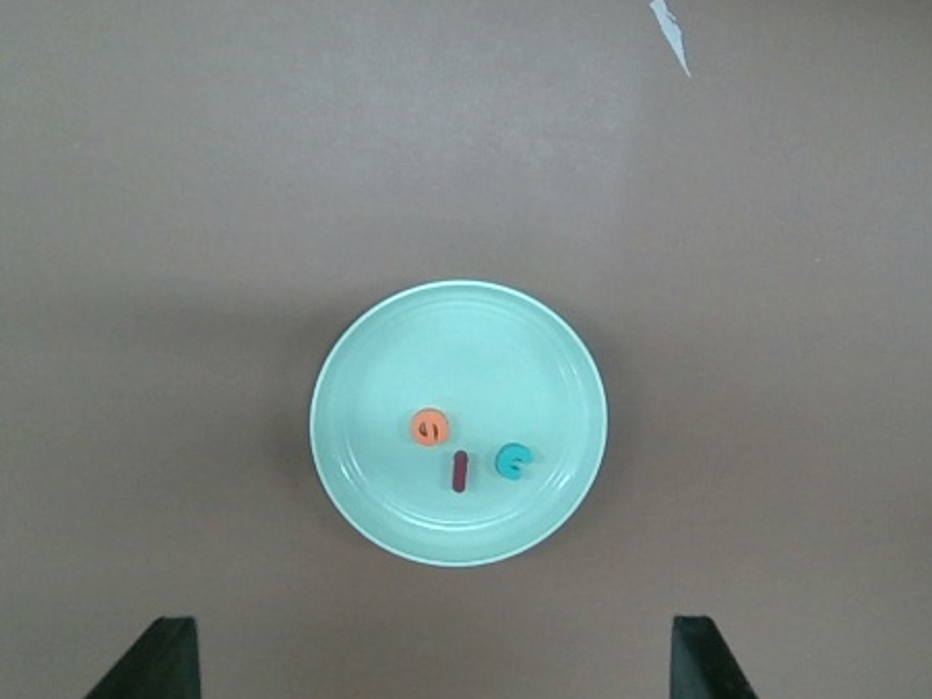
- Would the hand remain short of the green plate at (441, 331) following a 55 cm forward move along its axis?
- No.
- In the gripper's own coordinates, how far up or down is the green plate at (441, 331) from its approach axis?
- Target offset 2.9 cm up.
